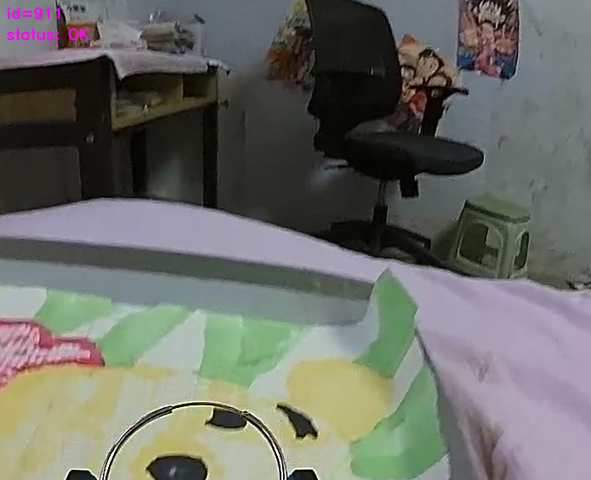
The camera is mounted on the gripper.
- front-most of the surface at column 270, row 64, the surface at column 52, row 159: The surface at column 52, row 159
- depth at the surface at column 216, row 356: 0.26 m
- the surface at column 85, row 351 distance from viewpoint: 0.24 m
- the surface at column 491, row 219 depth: 1.86 m
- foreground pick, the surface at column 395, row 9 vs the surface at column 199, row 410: The surface at column 199, row 410
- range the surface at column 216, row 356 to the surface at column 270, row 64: 1.88 m
